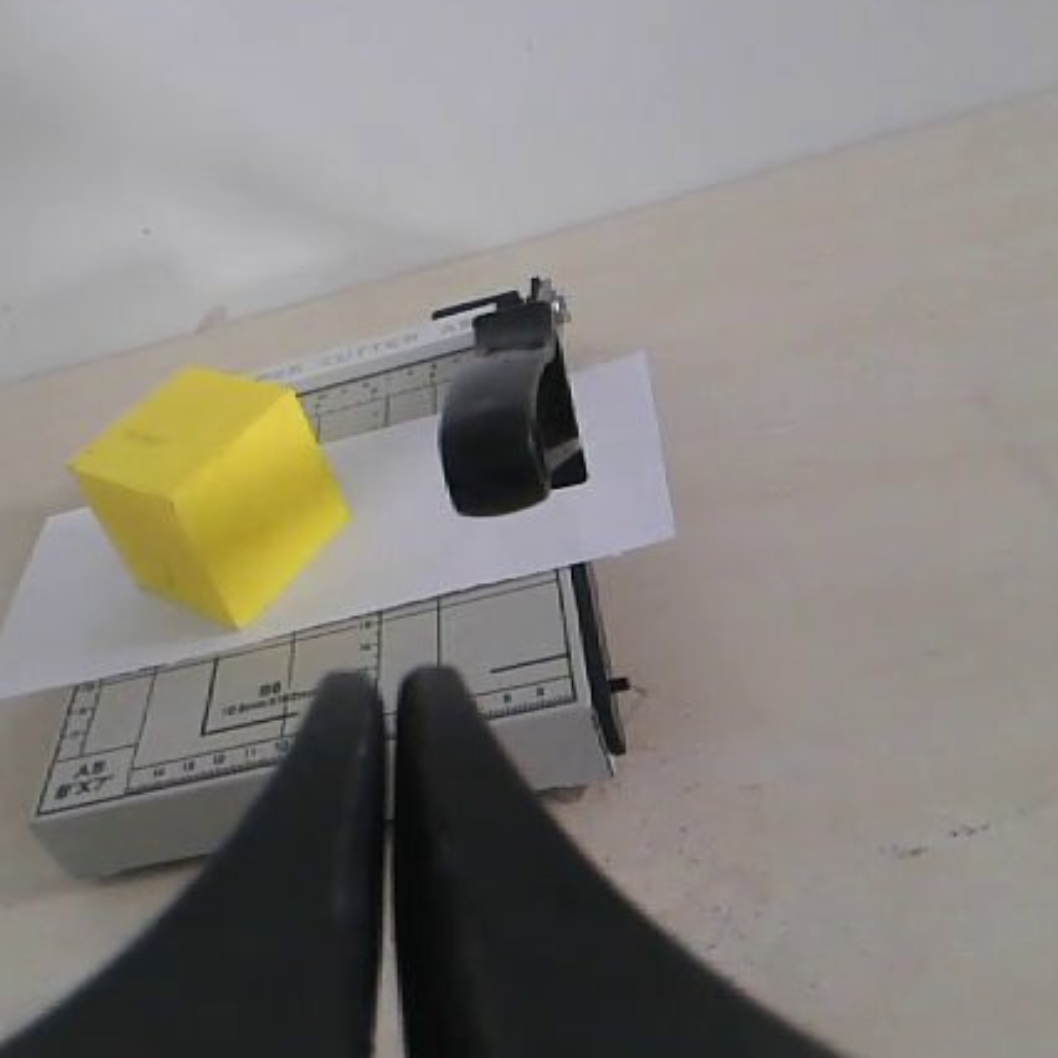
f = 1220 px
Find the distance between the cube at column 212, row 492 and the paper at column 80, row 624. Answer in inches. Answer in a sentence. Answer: distance from the cube at column 212, row 492 to the paper at column 80, row 624 is roughly 3.6 inches
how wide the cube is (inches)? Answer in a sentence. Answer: The real width of the cube is roughly 3.3 inches.
